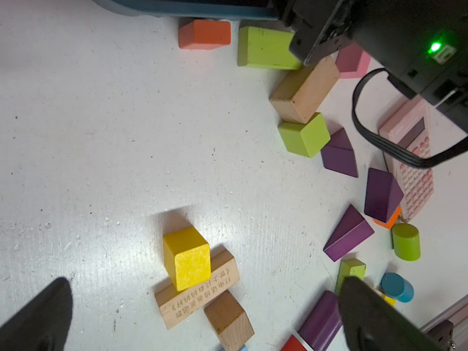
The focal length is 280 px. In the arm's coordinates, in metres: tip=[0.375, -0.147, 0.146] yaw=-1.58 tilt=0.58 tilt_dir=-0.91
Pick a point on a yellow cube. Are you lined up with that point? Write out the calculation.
Yellow cube: at (188, 261)
Where the gripper would land: (126, 189)
Offset right in the picture ≈ 0.038 m
Offset up in the picture ≈ -0.051 m
Picture right, in the arm's axes = (cos(yaw), sin(yaw)) = (cos(-1.58), sin(-1.58)) = (-0.009, -1.000)
Picture up, in the arm's axes = (-sin(yaw), cos(yaw)) = (1.000, -0.009)
Move = offset right × picture right + offset up × picture up = 0.038 × (-0.009, -1.000) + (-0.051) × (1.000, -0.009) = (-0.051, -0.038) m
New position = tip + move = (0.375, -0.147) + (-0.051, -0.038) = (0.324, -0.185) m
Distance to move = √((-0.051)² + (-0.038)²) = 0.064 m
Lined up (within 0.02 m)? 0.064 ≥ 0.02, so no
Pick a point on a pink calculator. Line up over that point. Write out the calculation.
Pink calculator: at (405, 129)
Where the gripper would land: (126, 189)
Offset right in the picture ≈ 0.328 m
Offset up in the picture ≈ 0.030 m
Picture right, in the arm's axes = (cos(yaw), sin(yaw)) = (cos(-1.58), sin(-1.58)) = (-0.009, -1.000)
Picture up, in the arm's axes = (-sin(yaw), cos(yaw)) = (1.000, -0.009)
Move = offset right × picture right + offset up × picture up = 0.328 × (-0.009, -1.000) + 0.030 × (1.000, -0.009) = (0.027, -0.328) m
New position = tip + move = (0.375, -0.147) + (0.027, -0.328) = (0.402, -0.475) m
Distance to move = √(0.027² + (-0.328)²) = 0.329 m
Already lined up (within 0.02 m)? 0.329 ≥ 0.02, so no
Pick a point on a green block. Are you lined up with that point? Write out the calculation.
Green block: at (265, 52)
Where the gripper would land: (126, 189)
Offset right in the picture ≈ 0.113 m
Offset up in the picture ≈ 0.099 m
Picture right, in the arm's axes = (cos(yaw), sin(yaw)) = (cos(-1.58), sin(-1.58)) = (-0.009, -1.000)
Picture up, in the arm's axes = (-sin(yaw), cos(yaw)) = (1.000, -0.009)
Move = offset right × picture right + offset up × picture up = 0.113 × (-0.009, -1.000) + 0.099 × (1.000, -0.009) = (0.098, -0.114) m
New position = tip + move = (0.375, -0.147) + (0.098, -0.114) = (0.473, -0.261) m
Distance to move = √(0.098² + (-0.114)²) = 0.150 m
Lined up (within 0.02 m)? 0.150 ≥ 0.02, so no
